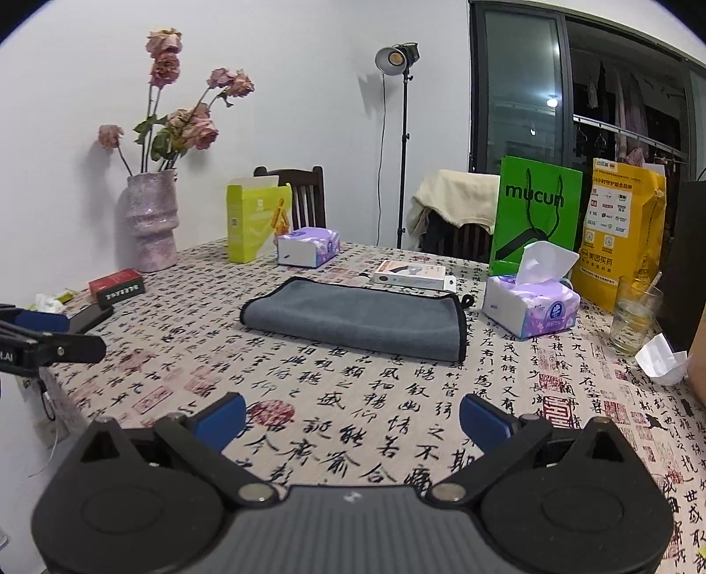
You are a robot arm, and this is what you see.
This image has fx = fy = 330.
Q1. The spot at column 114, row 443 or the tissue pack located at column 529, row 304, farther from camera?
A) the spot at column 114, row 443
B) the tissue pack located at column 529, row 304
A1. B

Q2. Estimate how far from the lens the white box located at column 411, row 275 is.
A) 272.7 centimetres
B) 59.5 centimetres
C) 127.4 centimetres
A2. B

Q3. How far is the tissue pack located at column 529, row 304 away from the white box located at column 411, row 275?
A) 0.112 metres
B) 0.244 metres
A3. B

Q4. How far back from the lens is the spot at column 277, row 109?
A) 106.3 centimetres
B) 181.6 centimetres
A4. A

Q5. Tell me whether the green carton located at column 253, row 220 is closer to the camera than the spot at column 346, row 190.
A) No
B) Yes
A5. B

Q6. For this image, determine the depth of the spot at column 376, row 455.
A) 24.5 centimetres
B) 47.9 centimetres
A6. A

